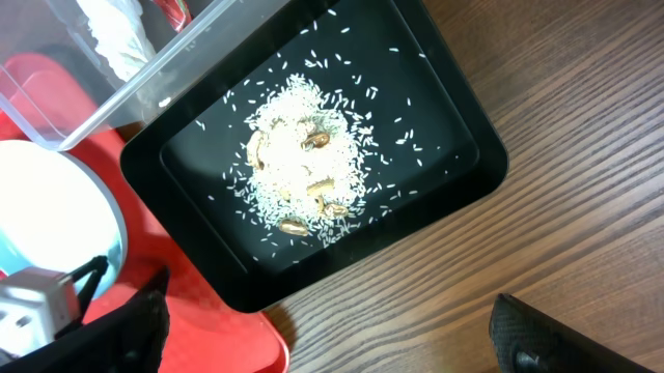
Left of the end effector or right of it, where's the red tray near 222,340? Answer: Left
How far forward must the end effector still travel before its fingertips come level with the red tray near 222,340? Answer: 7.8 in
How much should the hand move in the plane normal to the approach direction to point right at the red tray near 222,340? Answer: 4.8 in to the left and 9.6 in down
